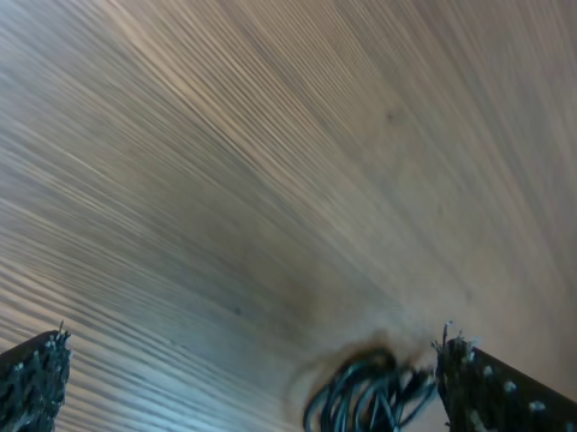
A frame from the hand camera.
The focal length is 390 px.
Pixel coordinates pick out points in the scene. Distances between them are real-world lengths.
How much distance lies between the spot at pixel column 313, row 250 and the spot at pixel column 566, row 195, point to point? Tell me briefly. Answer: Approximately 30.0 centimeters.
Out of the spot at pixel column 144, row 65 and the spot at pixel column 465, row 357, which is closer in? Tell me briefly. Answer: the spot at pixel column 465, row 357
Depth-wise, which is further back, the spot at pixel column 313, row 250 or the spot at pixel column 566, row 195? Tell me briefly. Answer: The spot at pixel column 566, row 195, I'd say.
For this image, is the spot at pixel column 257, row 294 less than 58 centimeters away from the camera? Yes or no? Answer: yes
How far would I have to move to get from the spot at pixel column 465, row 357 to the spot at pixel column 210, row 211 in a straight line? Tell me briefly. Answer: approx 17.1 centimeters
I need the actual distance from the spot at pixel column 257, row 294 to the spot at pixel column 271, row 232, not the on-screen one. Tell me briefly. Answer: roughly 4.7 centimeters
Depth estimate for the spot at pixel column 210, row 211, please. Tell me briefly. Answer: Estimated at 23.2 centimeters.
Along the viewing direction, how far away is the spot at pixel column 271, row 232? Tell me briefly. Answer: It's about 25.8 centimeters away.
